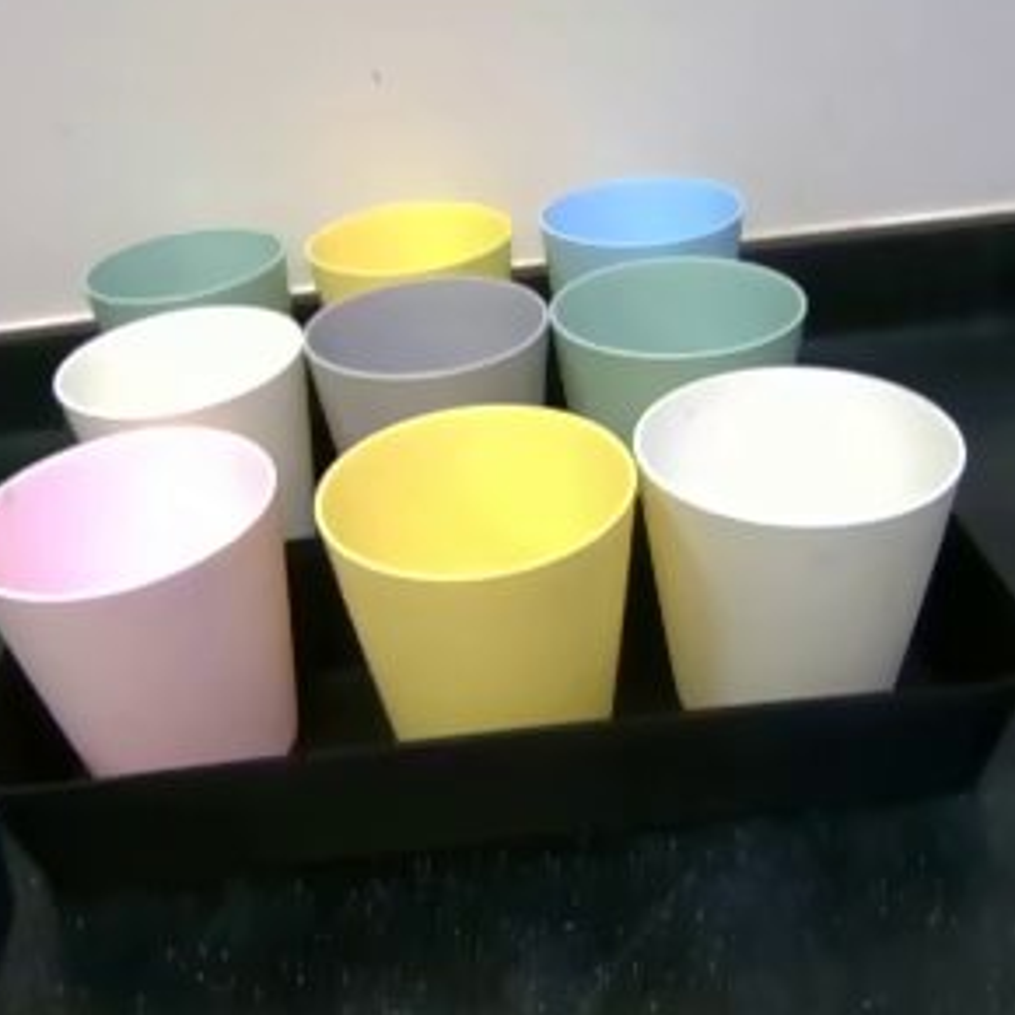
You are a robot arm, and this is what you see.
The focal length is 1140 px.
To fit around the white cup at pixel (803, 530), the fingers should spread 6.7 centimetres.
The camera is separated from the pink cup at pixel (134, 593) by 24.9 centimetres.
